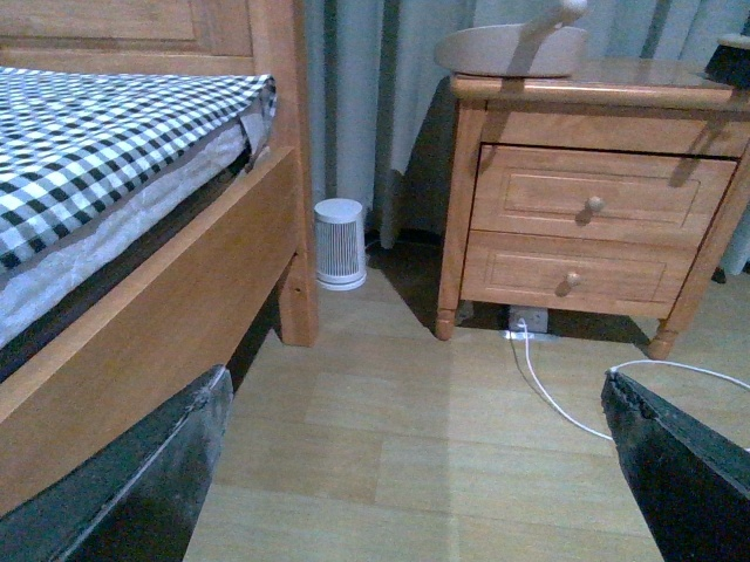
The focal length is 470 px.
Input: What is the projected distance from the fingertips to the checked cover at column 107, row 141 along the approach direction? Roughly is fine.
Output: 28 cm
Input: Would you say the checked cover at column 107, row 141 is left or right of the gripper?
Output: left
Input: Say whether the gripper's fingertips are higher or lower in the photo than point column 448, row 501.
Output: higher
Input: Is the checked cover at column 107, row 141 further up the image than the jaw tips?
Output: yes
